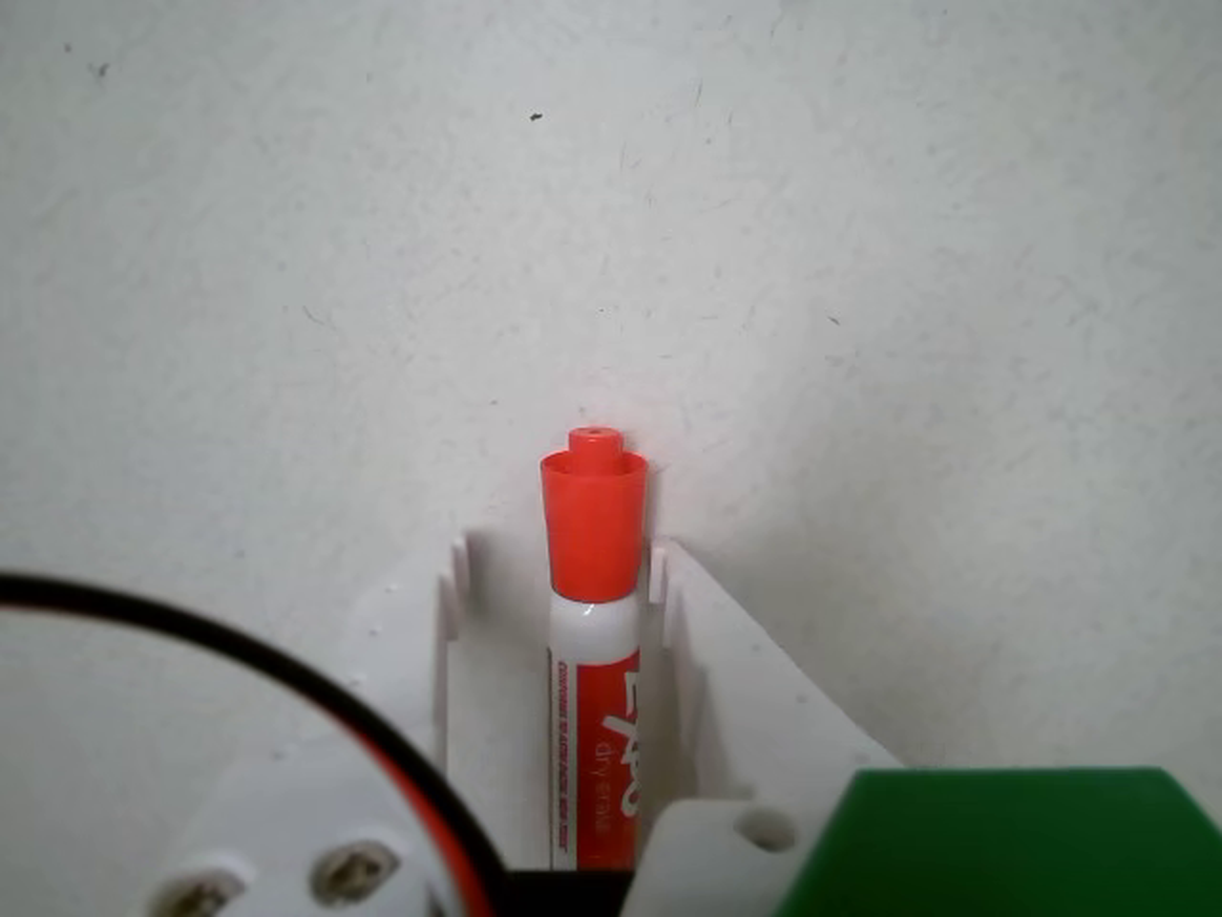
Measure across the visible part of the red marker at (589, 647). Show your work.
Physical size ≈ 1.7 cm
Edges: (548, 647), (638, 647)
Apparent size = 638 - 548 = 90 px
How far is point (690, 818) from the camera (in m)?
0.07
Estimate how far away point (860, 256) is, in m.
0.11
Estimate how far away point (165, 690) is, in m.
0.15
